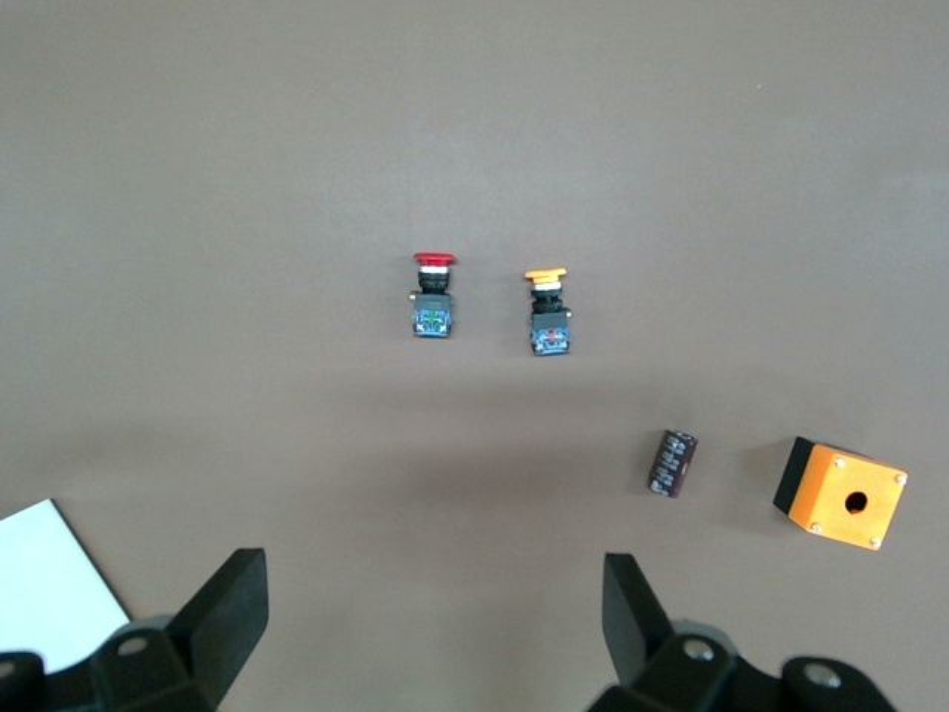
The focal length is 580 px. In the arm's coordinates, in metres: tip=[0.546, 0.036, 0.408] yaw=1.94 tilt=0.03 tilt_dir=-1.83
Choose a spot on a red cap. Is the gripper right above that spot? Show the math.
Red cap: pixel (426, 258)
Where the gripper would land: (472, 376)
Error right in the image ~ -0.040 m
Error up in the image ~ 0.114 m
Image right, in the arm's axes = (cos(yaw), sin(yaw)) = (cos(1.94), sin(1.94)) = (-0.361, 0.933)
Image up, in the arm's axes = (-sin(yaw), cos(yaw)) = (-0.933, -0.361)
Move = error right * image right + error up * image up = -0.040 * (-0.361, 0.933) + 0.114 * (-0.933, -0.361) = (-0.092, -0.078) m
Target = tip + move = (0.546, 0.036) + (-0.092, -0.078) = (0.454, -0.042) m
Length of the move = sqrt((-0.092)**2 + (-0.078)**2) = 0.121 m
Lined up (within 0.02 m)? 0.121 >= 0.02, so no
